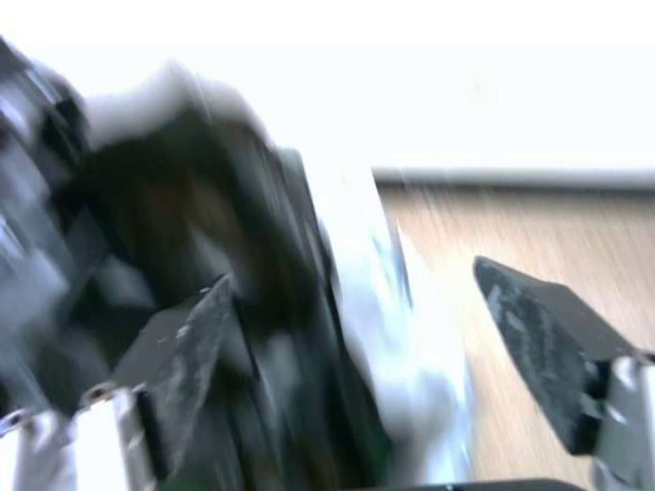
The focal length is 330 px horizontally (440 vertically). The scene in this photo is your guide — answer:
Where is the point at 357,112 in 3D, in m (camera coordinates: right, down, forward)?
(0.060, -0.198, 0.641)

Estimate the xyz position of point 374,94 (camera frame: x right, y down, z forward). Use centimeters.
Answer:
(8.8, -21.6, 61.5)

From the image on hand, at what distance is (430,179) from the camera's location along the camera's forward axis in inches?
26.77

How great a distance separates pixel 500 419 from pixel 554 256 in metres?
0.244

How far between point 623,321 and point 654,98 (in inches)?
11.71

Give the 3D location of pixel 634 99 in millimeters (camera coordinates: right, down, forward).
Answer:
(517, -189, 551)

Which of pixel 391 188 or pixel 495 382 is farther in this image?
pixel 391 188

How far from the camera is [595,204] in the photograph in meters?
0.597

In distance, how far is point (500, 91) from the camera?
0.574 meters

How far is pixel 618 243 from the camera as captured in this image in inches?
21.48

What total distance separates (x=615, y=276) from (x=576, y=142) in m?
0.206

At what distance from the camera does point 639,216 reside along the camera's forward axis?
0.572 meters

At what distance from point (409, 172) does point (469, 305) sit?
258 mm

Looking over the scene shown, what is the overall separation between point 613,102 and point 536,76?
0.458 ft

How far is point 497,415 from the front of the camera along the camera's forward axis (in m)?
0.437

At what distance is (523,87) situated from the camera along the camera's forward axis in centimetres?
56.6

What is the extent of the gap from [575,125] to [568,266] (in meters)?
0.205

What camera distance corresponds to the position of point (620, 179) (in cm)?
61.4

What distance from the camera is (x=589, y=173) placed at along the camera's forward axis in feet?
2.049
